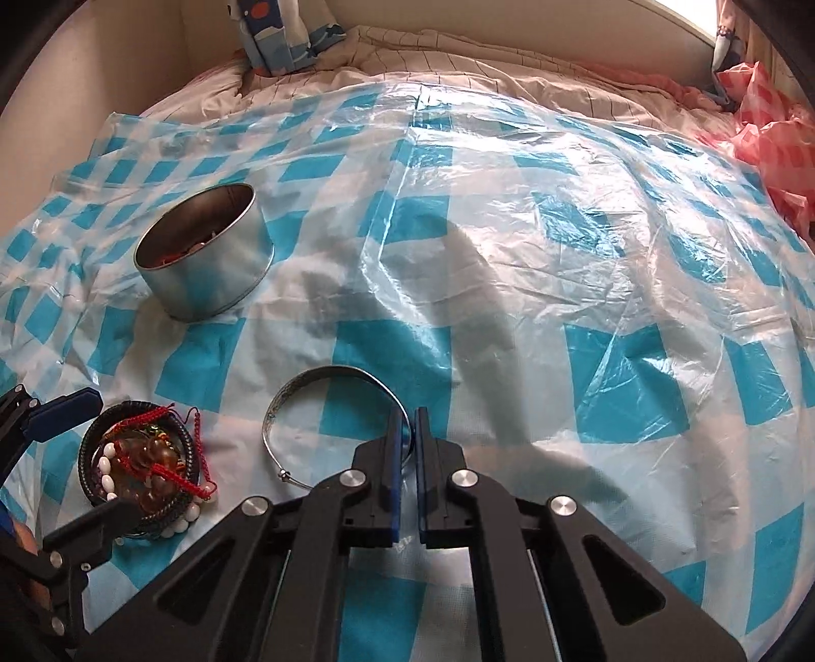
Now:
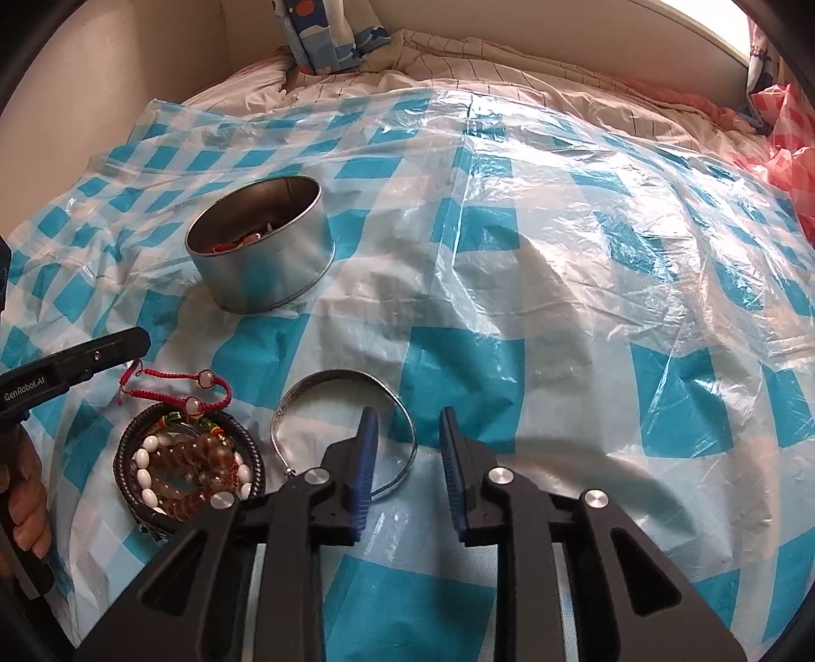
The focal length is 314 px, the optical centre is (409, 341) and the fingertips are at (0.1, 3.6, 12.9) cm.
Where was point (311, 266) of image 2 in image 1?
[249, 271]
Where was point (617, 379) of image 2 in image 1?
[546, 362]
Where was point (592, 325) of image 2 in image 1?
[518, 307]
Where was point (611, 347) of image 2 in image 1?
[540, 329]
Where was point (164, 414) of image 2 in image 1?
[120, 420]
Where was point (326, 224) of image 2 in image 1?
[263, 229]
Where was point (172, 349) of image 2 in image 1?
[129, 361]
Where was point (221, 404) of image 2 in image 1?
[171, 410]
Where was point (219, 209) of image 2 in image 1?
[165, 222]
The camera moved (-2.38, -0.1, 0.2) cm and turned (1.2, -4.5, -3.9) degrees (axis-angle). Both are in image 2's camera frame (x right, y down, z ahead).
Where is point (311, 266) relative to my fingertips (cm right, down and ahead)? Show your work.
Same point in image 1: (249, 271)
Lens distortion: too large to triangulate
Depth ≈ 18.1 cm
Right of the camera ≈ -6.0 cm
Down from the camera ≈ -4.6 cm
Offset = (right, down, depth) − fingertips = (-6.0, -4.6, 18.1) − (0.1, 3.6, 12.9) = (-6.1, -8.2, 5.2) cm
Between the fingers? no
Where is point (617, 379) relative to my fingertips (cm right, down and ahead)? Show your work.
Same point in image 1: (546, 362)
Lens distortion: too large to triangulate
Depth ≈ 10.9 cm
Right of the camera ≈ 8.6 cm
Down from the camera ≈ 1.6 cm
Offset = (right, down, depth) − fingertips = (8.6, 1.6, 10.9) − (0.1, 3.6, 12.9) = (8.5, -2.0, -2.0) cm
Between the fingers? no
